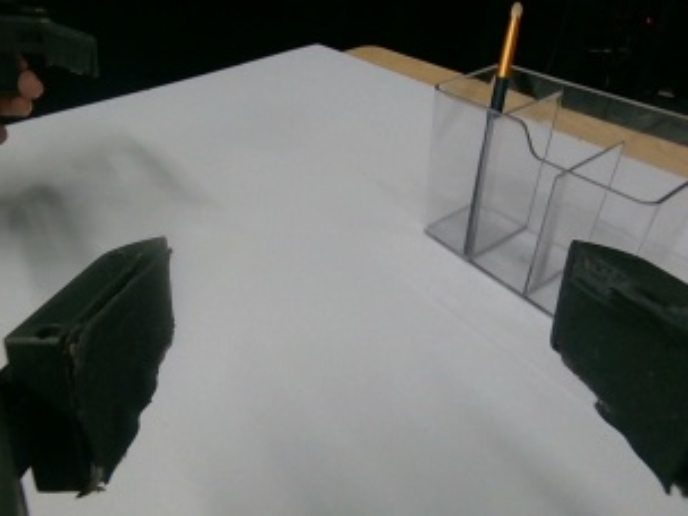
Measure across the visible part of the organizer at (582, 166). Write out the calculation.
Physical span ≈ 12.8 cm
Opposite edges: (432, 160), (677, 232)
Apparent span = √((677 - 432)² + (232 - 160)²) = 255 px
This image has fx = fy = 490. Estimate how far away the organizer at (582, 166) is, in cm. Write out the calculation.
Distance = focal length × physical span / apparent span = 490 × 12.8 / 255 = 24.6 cm
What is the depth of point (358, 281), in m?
0.301
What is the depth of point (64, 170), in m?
0.432
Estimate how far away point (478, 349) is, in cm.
25.6
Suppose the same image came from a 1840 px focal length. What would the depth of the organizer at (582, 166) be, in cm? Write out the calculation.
Distance = focal length × physical span / apparent span = 1840 × 12.8 / 255 = 92.4 cm
